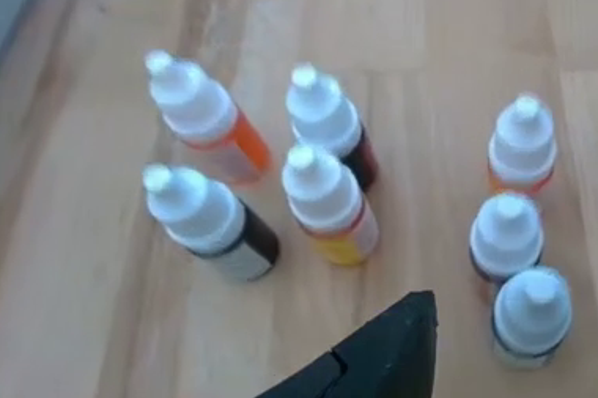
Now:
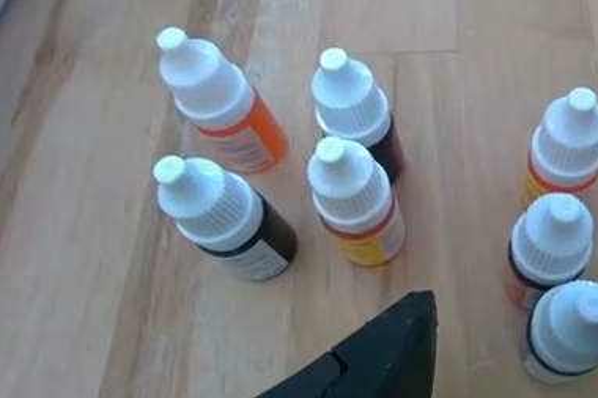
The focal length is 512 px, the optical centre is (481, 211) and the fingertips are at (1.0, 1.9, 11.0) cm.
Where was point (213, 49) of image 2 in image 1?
[197, 70]
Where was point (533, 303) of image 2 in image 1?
[495, 294]
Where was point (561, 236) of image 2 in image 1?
[509, 231]
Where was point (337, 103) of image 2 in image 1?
[310, 115]
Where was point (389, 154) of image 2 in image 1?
[363, 163]
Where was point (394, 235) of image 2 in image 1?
[367, 235]
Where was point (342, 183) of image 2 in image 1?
[313, 187]
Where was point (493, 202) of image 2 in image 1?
[460, 203]
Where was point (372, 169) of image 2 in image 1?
[340, 173]
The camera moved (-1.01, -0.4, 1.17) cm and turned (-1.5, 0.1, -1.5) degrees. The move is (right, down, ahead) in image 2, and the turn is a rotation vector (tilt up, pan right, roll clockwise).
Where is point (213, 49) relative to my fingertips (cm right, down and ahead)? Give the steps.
Same point in image 1: (197, 70)
Lens distortion: small
With the camera's turn undone = (197, 70) rotated by (1.5, -0.1, 1.5) degrees = (198, 48)
Disparity in x = 198 - 213 = -15 px
Pixels from centre = 198 - 481 = -283 px
Depth = (focal length × move right - pixels from centre × move ahead) / disparity = (512 × (-1.01) - (-283) × 1.17) / (-15) = (-517.12 - (-331.11)) / (-15) = -186.01 / (-15) = 12.4 cm
Right of the camera = (x - centre x) × depth / focal length = (213 - 481) × 12.4 / 512 = -6.5 cm
Down from the camera = (y - centre y) × depth / focal length = (49 - 211) × 12.4 / 512 = -3.9 cm
From the fingertips = (right, down, depth) - fingertips = (-6.5, -3.9, 12.4) - (1.0, 1.9, 11.0) = (-7.5, -5.8, 1.4) cm
Between the fingers? no
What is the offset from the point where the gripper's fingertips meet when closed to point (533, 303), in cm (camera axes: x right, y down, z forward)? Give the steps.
Same point in image 1: (495, 294)
Lens distortion: small
With the camera's turn undone = (495, 294) rotated by (1.5, -0.1, 1.5) degrees = (492, 281)
Disparity in x = 492 - 533 = -41 px
Pixels from centre = 492 - 481 = 11 px
Depth = (focal length × move right - pixels from centre × move ahead) / disparity = (512 × (-1.01) - 11 × 1.17) / (-41) = (-517.12 - 12.87) / (-41) = -529.99 / (-41) = 12.9 cm
Right of the camera = (x - centre x) × depth / focal length = (533 - 481) × 12.9 / 512 = 1.3 cm
Down from the camera = (y - centre y) × depth / focal length = (303 - 211) × 12.9 / 512 = 2.3 cm
From the fingertips = (right, down, depth) - fingertips = (1.3, 2.3, 12.9) - (1.0, 1.9, 11.0) = (0.3, 0.4, 1.9) cm
Between the fingers? no
